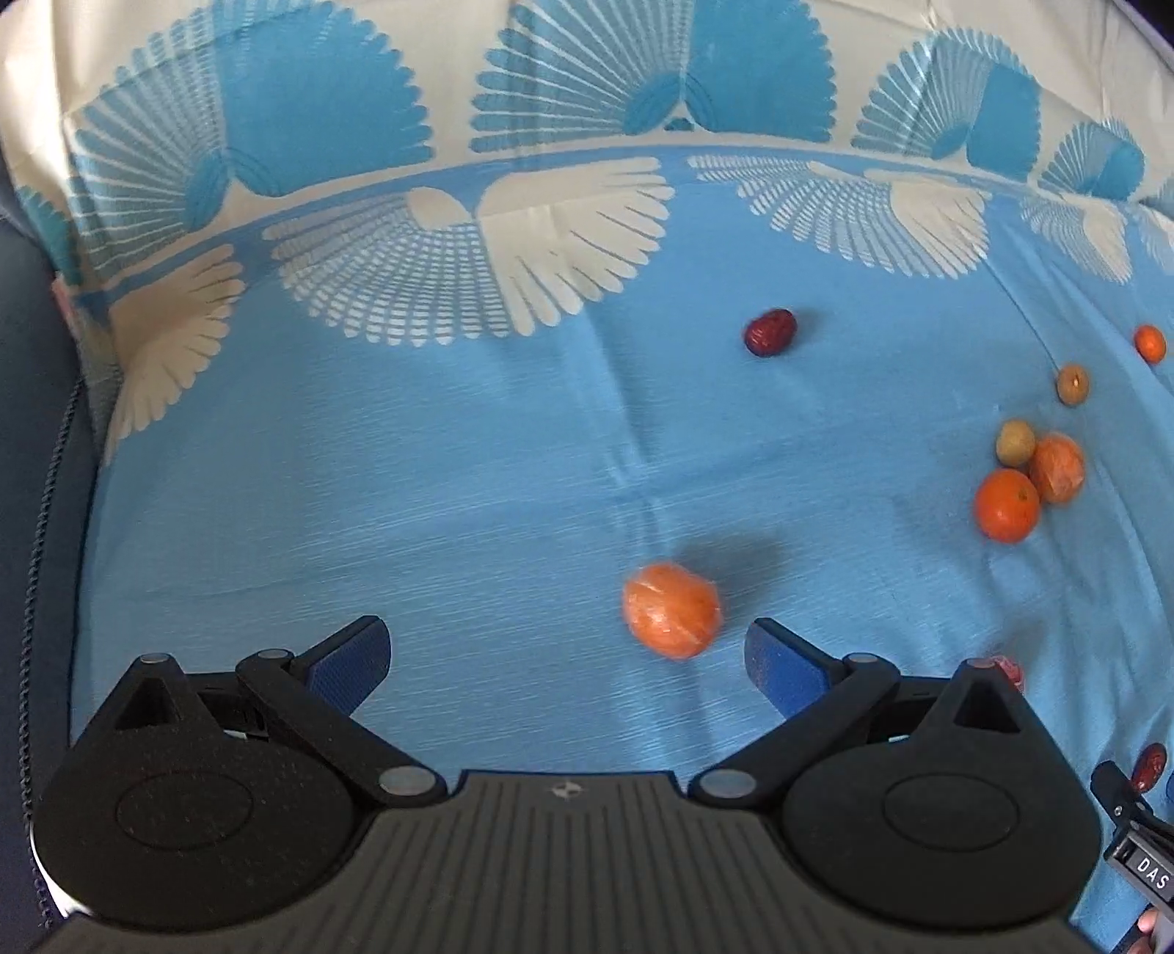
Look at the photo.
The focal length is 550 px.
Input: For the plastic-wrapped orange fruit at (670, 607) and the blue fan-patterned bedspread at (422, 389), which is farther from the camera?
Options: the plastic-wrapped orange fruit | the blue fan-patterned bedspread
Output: the blue fan-patterned bedspread
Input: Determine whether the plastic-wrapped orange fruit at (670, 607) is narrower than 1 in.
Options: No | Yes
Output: No
